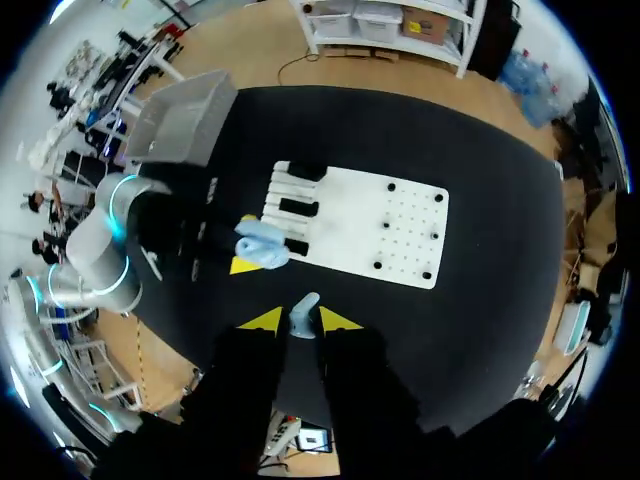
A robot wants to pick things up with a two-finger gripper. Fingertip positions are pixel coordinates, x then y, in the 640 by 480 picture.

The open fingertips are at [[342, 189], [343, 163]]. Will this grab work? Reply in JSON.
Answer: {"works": false, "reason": "misses"}

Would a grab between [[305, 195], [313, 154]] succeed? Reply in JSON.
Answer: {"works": true}

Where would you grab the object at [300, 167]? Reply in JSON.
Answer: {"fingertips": [[305, 187], [313, 161]]}

